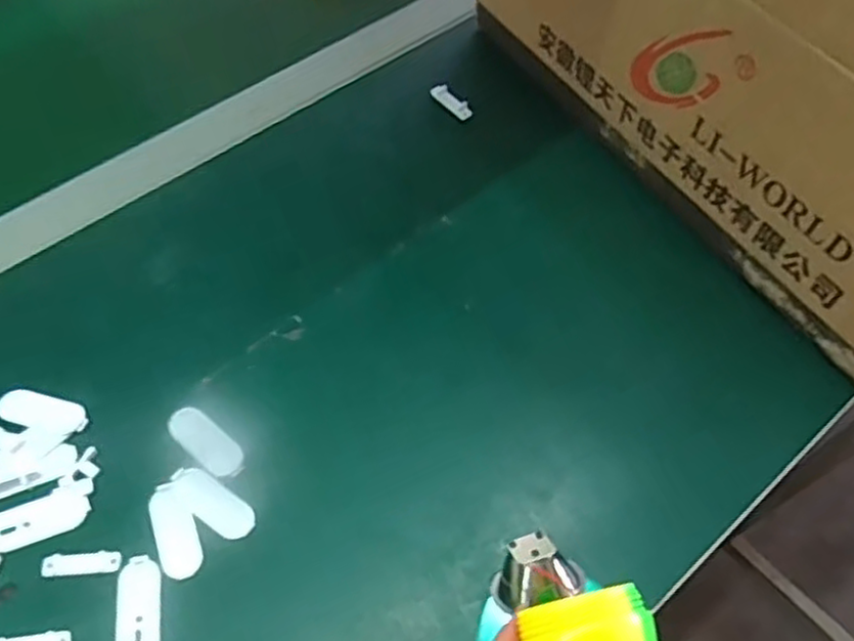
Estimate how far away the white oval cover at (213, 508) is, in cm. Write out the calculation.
Edges: (174, 473), (250, 532)
Actual size ≈ 5.0 cm
Size in pixels = √((250 - 174)² + (532 - 473)²) = 96 px
Focal length ≈ 700 px
Depth = focal length · actual size / size in pixels = 700 · 5.0 / 96 = 36.5 cm
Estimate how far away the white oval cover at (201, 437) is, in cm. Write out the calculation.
Edges: (173, 413), (238, 472)
Actual size ≈ 4.7 cm
Size in pixels = √((238 - 173)² + (472 - 413)²) = 88 px
Depth = focal length · actual size / size in pixels = 700 · 4.7 / 88 = 37.4 cm
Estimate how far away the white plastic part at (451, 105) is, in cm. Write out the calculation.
Edges: (433, 86), (471, 117)
Actual size ≈ 3.5 cm
Size in pixels = √((471 - 433)² + (117 - 86)²) = 49 px
Depth = focal length · actual size / size in pixels = 700 · 3.5 / 49 = 50.0 cm
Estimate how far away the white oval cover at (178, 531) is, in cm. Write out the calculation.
Edges: (164, 483), (186, 578)
Actual size ≈ 5.0 cm
Size in pixels = √((186 - 164)² + (578 - 483)²) = 98 px
Depth = focal length · actual size / size in pixels = 700 · 5.0 / 98 = 35.7 cm
